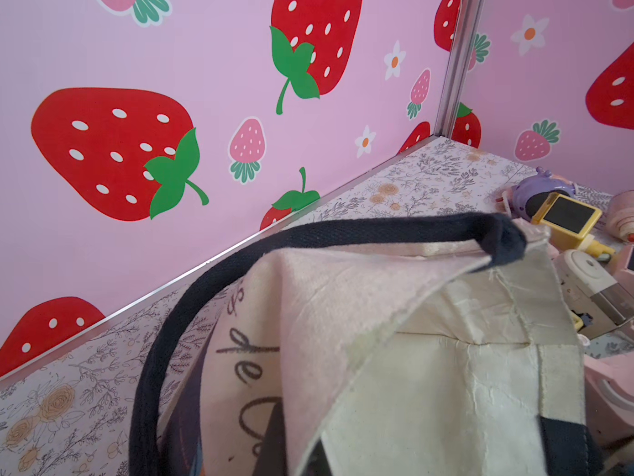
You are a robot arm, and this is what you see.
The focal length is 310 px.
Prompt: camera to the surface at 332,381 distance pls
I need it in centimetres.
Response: 7.4 cm.

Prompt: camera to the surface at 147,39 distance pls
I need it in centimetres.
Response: 33.4 cm.

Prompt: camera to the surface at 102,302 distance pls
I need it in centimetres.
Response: 43.5 cm.

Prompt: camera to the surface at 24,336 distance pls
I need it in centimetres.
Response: 38.5 cm.

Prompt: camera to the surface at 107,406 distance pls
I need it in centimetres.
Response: 34.5 cm.

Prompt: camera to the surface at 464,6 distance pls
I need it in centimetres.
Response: 62.9 cm.

